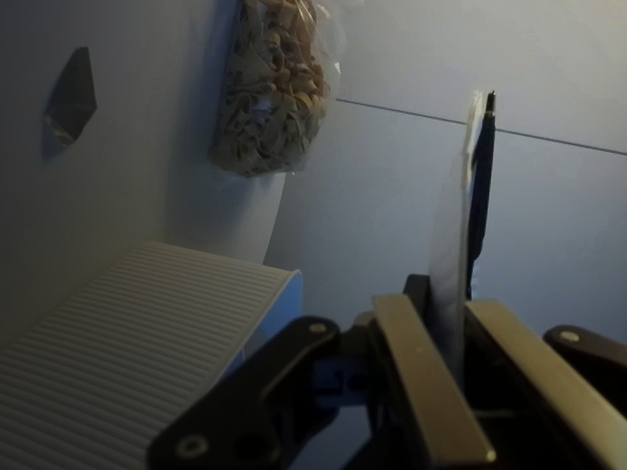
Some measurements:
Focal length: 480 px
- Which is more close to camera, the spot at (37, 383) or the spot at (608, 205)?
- That would be the spot at (37, 383).
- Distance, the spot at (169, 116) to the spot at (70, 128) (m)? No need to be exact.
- It's about 0.11 m.
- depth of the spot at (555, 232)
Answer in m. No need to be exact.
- Somewhere near 1.17 m.
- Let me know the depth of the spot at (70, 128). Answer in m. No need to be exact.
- About 0.36 m.
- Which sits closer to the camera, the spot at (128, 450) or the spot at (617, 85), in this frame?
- That would be the spot at (128, 450).
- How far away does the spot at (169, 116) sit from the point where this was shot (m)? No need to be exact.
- Estimated at 0.46 m.
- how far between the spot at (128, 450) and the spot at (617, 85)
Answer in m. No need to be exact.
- The distance is about 1.21 m.
